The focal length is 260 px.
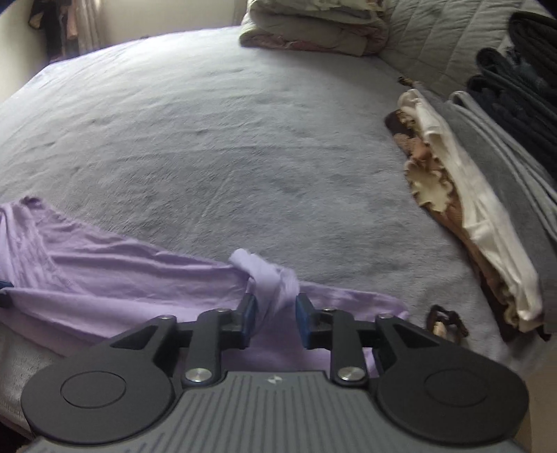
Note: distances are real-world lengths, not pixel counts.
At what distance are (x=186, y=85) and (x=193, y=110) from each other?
155 mm

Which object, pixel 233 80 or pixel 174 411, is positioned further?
pixel 233 80

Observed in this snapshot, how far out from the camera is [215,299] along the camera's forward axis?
0.199 m

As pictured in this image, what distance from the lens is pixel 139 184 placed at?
0.926 feet

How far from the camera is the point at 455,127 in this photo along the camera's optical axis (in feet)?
0.791

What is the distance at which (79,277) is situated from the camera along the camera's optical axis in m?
0.192

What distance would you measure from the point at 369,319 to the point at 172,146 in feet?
1.072

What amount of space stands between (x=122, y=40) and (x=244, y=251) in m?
2.841

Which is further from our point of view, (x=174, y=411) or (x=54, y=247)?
(x=54, y=247)

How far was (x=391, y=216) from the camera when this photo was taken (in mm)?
265

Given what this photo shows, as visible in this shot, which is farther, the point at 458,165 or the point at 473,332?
the point at 458,165

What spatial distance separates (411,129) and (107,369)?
0.437 m

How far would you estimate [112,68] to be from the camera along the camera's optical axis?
2.237 feet

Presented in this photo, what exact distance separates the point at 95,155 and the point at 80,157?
34 millimetres

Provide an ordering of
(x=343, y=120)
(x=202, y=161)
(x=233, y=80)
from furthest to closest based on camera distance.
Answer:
(x=233, y=80)
(x=343, y=120)
(x=202, y=161)

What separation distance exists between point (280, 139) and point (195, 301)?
0.254 metres

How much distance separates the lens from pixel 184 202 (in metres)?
0.268

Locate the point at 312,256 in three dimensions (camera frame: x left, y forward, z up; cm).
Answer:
(-3.3, 23.2, -1.9)

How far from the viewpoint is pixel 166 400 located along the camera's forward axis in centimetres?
4.3

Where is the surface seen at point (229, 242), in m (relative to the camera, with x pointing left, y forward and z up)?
(0.042, 0.238, -0.006)

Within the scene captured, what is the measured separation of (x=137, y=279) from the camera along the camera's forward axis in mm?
201

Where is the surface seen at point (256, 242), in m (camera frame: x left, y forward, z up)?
(0.018, 0.239, -0.006)

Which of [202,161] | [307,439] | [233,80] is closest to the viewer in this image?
[307,439]
